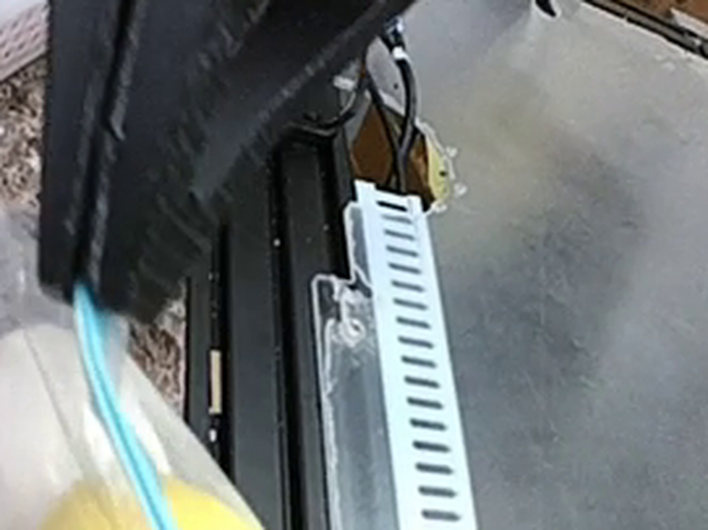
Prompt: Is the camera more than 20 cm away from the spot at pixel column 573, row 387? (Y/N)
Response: Y

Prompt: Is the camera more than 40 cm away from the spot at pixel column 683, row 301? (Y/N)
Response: Y

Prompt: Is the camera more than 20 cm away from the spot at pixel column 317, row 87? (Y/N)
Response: N

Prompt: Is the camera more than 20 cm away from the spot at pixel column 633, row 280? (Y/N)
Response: Y

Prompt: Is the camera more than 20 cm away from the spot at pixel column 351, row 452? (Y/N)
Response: Y

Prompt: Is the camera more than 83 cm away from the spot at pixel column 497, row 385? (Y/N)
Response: N

